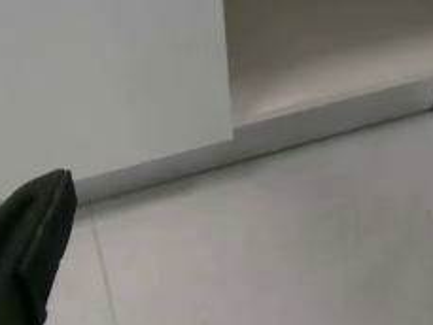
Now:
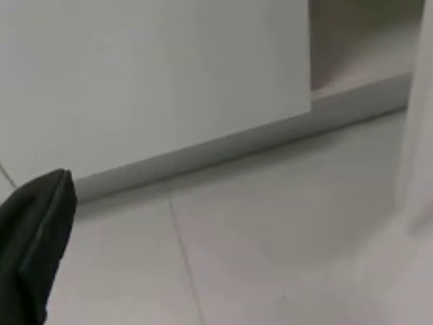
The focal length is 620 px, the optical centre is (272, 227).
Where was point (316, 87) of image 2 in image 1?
[238, 115]
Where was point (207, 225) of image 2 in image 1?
[129, 250]
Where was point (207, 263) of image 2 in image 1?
[127, 288]
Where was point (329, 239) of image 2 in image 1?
[250, 264]
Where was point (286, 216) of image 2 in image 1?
[208, 241]
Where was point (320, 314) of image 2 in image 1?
out of view
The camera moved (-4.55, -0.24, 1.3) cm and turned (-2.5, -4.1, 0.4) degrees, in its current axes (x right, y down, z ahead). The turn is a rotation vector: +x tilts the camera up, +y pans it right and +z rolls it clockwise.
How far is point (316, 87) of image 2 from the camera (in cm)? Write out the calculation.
In image 1: (238, 115)
Lens distortion: small
Corrected for the turn = (238, 115) rotated by (2.5, 4.1, -0.4) degrees = (281, 87)
Disparity in x = 281 − 316 = -35 px
Pixels from centre = 281 − 272 = 9 px
Depth = (focal length × move right − pixels from centre × move ahead) / disparity = (620 × (-4.55) − 9 × 1.3) / (-35) = (-2821 − 11.7) / (-35) = -2832.7 / (-35) = 80.9 cm
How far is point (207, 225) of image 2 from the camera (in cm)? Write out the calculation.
In image 1: (129, 250)
Lens distortion: small
Corrected for the turn = (129, 250) rotated by (2.5, 4.1, -0.4) degrees = (175, 224)
Disparity in x = 175 − 207 = -32 px
Pixels from centre = 175 − 272 = -97 px
Depth = (focal length × move right − pixels from centre × move ahead) / disparity = (620 × (-4.55) − (-97) × 1.3) / (-32) = (-2821 − (-126.1)) / (-32) = -2694.9 / (-32) = 84.2 cm
